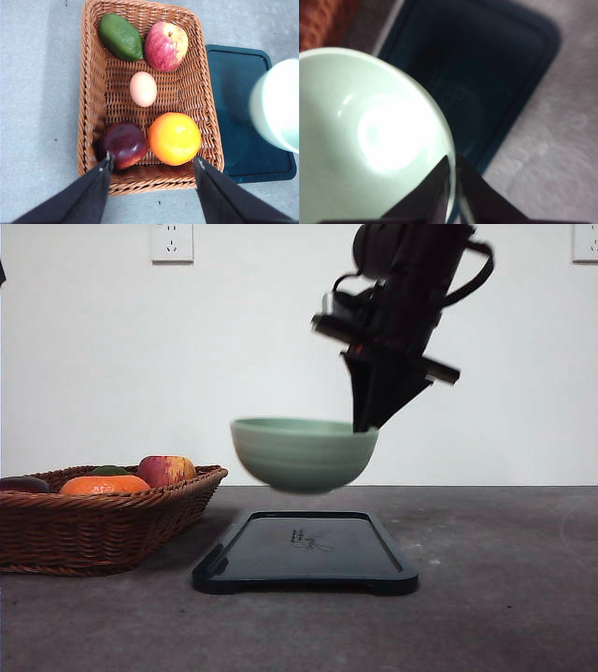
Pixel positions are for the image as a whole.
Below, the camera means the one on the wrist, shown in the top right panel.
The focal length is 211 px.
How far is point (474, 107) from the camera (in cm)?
21.5
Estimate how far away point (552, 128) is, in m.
0.205
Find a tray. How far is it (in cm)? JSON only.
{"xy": [486, 75], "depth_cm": 21.1}
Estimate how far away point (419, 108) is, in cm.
15.0
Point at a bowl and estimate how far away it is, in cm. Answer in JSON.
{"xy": [360, 140], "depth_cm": 16.9}
